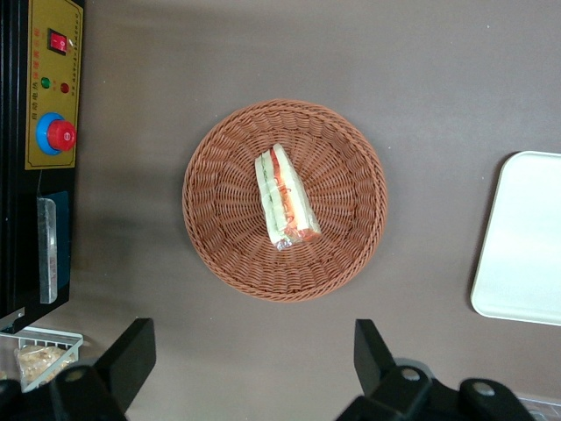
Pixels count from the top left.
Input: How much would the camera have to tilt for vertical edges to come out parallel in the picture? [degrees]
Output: Around 78°
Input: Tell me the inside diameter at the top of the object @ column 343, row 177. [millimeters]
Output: Around 274 mm
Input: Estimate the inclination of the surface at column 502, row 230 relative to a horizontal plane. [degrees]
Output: Around 0°
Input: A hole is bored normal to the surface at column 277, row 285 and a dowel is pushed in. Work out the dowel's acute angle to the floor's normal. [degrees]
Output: Around 54°
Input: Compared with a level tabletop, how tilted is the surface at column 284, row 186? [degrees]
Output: Around 41°
